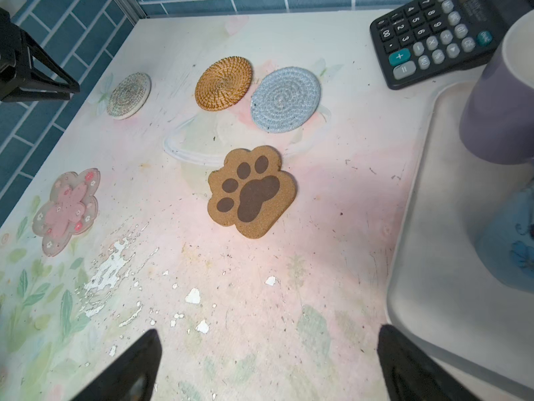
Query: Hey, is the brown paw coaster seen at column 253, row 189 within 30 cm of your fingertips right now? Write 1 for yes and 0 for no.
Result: 1
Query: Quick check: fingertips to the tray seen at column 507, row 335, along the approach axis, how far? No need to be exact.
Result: About 0.06 m along the axis.
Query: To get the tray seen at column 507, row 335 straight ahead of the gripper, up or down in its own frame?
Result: Shift down.
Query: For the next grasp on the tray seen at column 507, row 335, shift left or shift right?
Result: Right, as far as I can tell.
